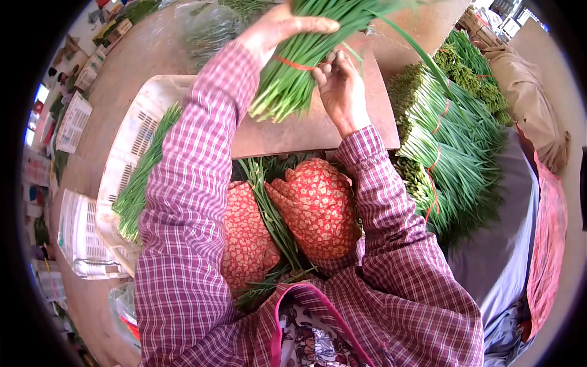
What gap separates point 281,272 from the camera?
0.41m

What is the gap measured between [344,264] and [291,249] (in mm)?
129

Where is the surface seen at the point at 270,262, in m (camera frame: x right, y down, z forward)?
(-0.083, 0.162, 0.399)

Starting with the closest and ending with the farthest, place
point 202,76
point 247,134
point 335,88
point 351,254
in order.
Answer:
point 202,76
point 335,88
point 351,254
point 247,134

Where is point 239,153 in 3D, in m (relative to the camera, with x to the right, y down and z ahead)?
(-0.155, -0.085, 0.404)

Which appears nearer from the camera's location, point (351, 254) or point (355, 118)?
point (355, 118)

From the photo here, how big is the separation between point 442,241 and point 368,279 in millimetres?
480

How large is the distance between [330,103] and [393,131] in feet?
0.70

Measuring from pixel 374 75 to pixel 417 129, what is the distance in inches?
7.23

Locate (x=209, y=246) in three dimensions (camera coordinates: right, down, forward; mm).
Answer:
(-129, 74, 216)

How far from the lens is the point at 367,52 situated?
1.402 ft

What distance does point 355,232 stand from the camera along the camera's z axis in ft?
1.26

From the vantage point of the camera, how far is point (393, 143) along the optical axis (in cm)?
38.6

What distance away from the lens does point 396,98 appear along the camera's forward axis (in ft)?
1.99

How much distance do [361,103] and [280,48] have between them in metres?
0.14

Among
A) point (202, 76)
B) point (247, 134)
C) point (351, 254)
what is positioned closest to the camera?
point (202, 76)

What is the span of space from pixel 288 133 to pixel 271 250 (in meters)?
0.27

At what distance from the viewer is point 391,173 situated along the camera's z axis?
0.894ft

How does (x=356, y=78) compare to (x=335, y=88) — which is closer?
(x=356, y=78)

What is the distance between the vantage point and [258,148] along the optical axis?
398mm

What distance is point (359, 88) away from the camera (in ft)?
0.77

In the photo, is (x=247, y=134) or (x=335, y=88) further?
(x=247, y=134)

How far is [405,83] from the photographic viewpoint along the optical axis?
569 mm
